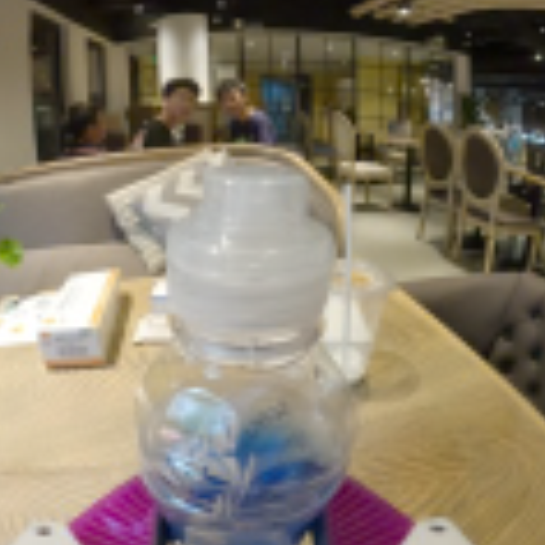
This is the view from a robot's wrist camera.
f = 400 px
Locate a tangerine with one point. not in this picture
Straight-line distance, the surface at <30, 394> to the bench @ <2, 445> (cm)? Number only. 7.6
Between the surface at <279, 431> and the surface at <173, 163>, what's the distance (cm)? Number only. 150.9
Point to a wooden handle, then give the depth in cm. no wooden handle in this image
